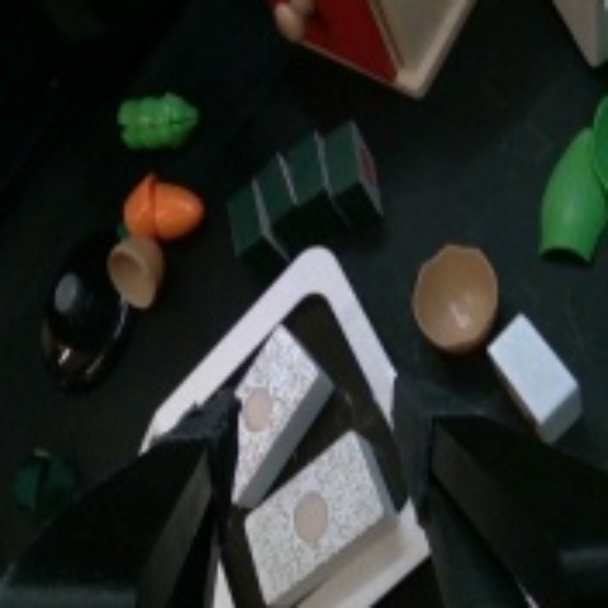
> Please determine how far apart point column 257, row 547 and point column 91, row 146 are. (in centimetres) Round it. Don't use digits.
forty centimetres
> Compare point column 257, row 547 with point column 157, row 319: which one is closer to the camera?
point column 257, row 547
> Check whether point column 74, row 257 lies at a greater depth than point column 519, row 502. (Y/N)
Y
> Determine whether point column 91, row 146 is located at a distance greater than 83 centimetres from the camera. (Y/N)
N
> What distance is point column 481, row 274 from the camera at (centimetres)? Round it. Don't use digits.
twenty-nine centimetres
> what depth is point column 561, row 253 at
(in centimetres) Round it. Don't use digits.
twenty-nine centimetres
